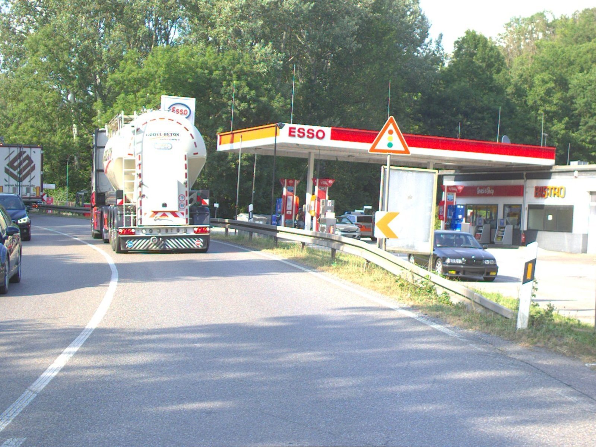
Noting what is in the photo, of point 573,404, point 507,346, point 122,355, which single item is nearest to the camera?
point 573,404

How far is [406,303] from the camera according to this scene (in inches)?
727

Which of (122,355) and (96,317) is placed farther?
(96,317)

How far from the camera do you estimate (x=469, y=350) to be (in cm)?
1292

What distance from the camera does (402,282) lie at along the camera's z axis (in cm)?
2179

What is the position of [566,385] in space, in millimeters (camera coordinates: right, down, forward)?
(2262, 1356, 10732)

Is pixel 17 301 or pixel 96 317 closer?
pixel 96 317

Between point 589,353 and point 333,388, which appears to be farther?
point 589,353

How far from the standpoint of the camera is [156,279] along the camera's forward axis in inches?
942

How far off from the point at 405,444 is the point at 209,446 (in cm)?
124

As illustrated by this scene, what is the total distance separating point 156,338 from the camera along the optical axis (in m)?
14.1

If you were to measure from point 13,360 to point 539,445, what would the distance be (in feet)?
19.8

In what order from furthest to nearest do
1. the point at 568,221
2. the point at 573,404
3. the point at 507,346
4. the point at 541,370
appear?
1. the point at 568,221
2. the point at 507,346
3. the point at 541,370
4. the point at 573,404

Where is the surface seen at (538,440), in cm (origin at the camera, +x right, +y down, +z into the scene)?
(154, 138, 819)

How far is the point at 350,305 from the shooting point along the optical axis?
18226mm

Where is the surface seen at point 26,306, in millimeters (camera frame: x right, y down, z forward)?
(-3888, 1180, 18355)

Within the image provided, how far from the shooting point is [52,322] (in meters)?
15.9

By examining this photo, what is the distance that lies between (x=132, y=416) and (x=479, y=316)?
25.1ft

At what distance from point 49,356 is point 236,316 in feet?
14.6

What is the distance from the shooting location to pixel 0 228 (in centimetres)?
2188

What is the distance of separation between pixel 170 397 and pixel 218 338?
4182 mm

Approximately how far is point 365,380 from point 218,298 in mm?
8584

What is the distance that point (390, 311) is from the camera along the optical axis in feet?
56.5
